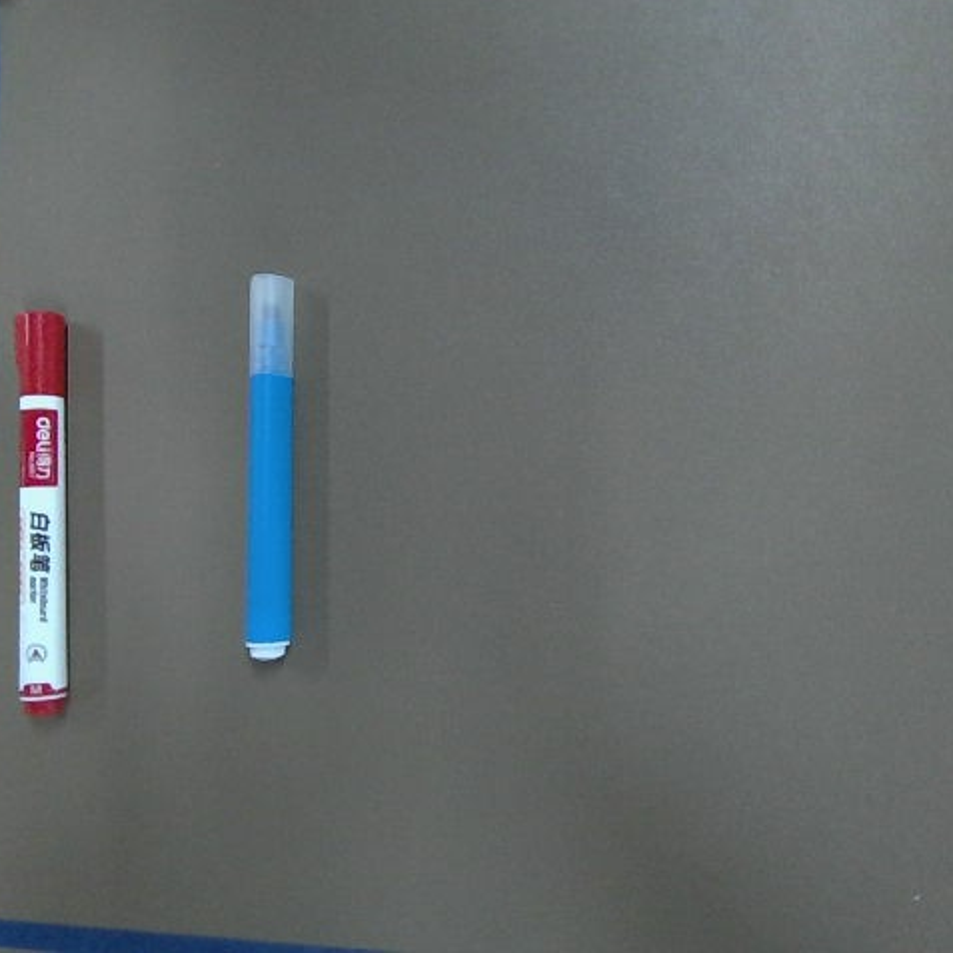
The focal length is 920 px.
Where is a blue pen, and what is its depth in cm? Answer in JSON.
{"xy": [268, 598], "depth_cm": 31.6}
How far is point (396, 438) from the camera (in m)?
0.325
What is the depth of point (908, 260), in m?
0.305
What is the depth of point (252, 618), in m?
0.315
